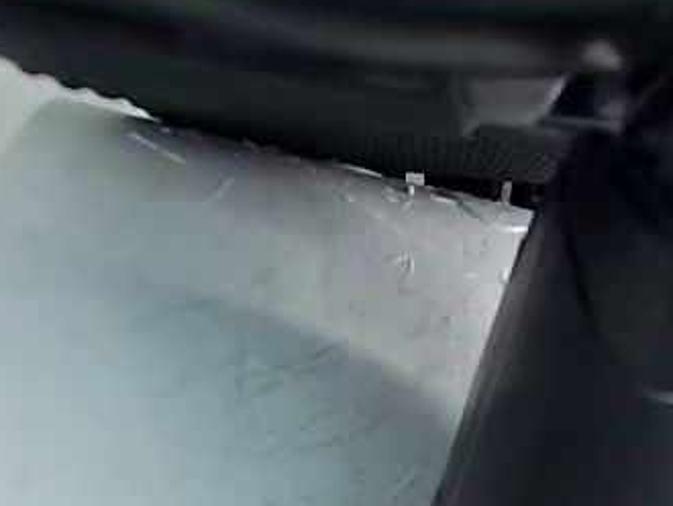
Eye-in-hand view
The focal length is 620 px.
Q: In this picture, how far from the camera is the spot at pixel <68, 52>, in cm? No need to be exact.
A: Its depth is about 6 cm.
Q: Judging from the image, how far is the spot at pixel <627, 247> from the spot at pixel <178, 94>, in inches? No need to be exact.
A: Close to 2 in.
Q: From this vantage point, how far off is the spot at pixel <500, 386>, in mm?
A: I'd say 60 mm.
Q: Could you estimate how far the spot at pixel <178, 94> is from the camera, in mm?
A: Its depth is about 68 mm.
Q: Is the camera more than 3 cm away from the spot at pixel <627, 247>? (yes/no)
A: yes
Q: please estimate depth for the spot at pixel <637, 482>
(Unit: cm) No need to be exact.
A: Its depth is about 5 cm.
